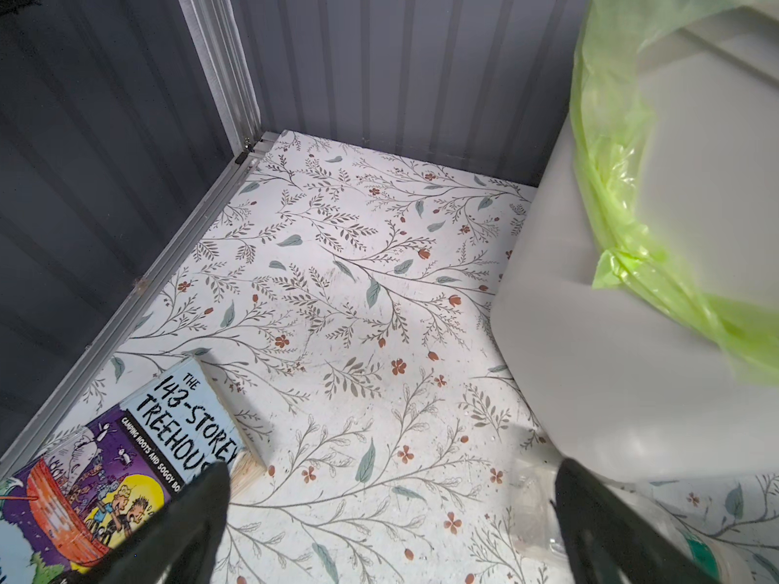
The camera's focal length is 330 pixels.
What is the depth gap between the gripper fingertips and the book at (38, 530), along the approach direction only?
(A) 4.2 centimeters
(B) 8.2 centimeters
B
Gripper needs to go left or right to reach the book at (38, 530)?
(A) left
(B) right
A
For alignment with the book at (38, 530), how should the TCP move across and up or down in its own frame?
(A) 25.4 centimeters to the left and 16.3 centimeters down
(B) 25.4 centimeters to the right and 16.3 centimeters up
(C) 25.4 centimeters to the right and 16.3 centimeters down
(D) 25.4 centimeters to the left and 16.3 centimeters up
A
